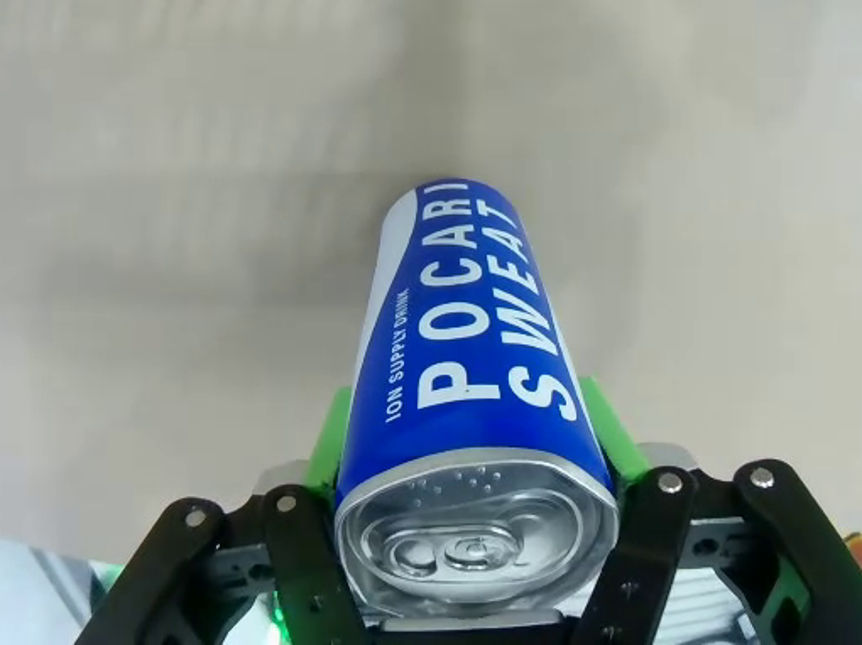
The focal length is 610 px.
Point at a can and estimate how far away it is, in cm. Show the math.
Position in the image: (472, 340)
Edges: (351, 400), (583, 396)
Apparent size = √((583 - 351)² + (400 - 396)²) = 232 px
True size ≈ 4.5 cm
Depth = focal length × true size / apparent size = 610 × 4.5 / 232 = 11.8 cm
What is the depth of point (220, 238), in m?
0.217
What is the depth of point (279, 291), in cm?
22.7
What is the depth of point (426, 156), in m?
0.208
